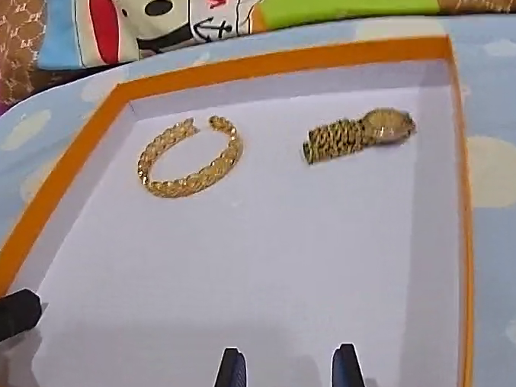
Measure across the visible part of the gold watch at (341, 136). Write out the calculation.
Real span ≈ 5.4 cm
Edge pixels: (303, 146), (413, 120)
Span in pixels = √((413 − 303)² + (146 − 120)²) = 113 px
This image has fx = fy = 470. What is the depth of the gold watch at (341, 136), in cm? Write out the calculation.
Depth = focal length × real span ÷ span in pixels = 470 × 5.4 ÷ 113 = 22.5 cm
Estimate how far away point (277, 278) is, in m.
0.183
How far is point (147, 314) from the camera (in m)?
0.187
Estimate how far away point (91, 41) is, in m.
0.428
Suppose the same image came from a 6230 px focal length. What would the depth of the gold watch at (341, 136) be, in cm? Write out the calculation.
Depth = focal length × real span ÷ span in pixels = 6230 × 5.4 ÷ 113 = 297.7 cm
